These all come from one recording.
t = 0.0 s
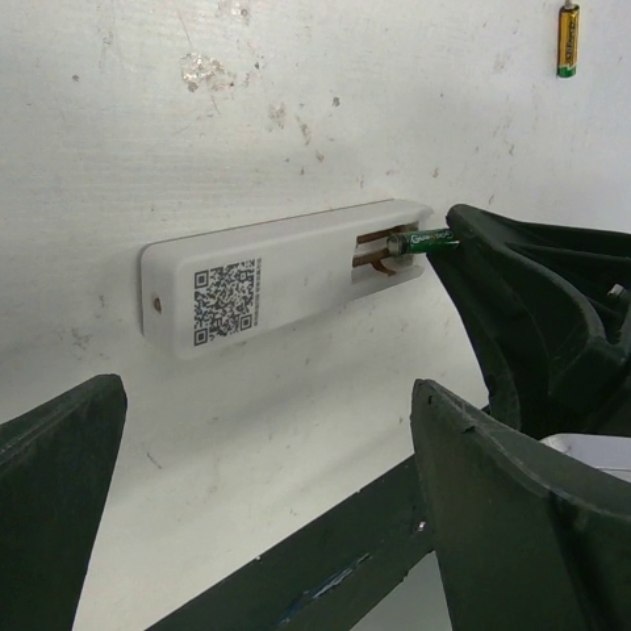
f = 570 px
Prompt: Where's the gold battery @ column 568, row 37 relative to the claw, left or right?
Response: right

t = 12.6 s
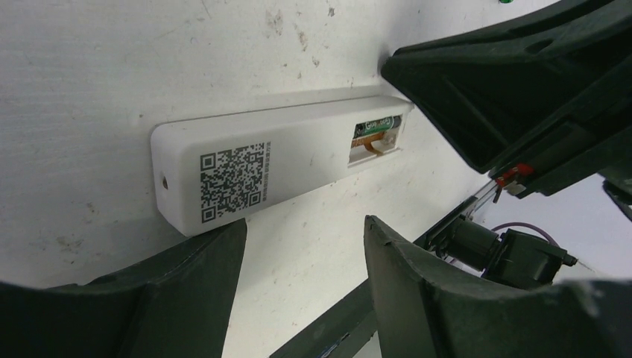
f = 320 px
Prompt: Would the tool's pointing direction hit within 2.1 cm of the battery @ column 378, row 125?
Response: no

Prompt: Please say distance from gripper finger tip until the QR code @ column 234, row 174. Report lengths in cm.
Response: approximately 4.9 cm

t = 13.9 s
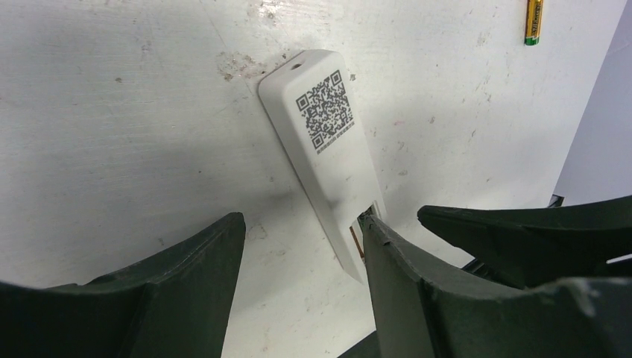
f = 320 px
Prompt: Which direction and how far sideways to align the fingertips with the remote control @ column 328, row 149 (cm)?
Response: right: 1.1 cm

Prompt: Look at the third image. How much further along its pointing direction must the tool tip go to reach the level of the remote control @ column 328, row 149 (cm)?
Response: approximately 2.4 cm

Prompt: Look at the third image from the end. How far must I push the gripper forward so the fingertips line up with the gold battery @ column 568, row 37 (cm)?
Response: approximately 28.1 cm

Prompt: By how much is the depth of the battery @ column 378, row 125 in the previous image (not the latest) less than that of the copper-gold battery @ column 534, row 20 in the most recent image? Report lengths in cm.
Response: 10.6 cm

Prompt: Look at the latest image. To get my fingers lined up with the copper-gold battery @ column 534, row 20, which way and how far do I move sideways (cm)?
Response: right: 19.6 cm

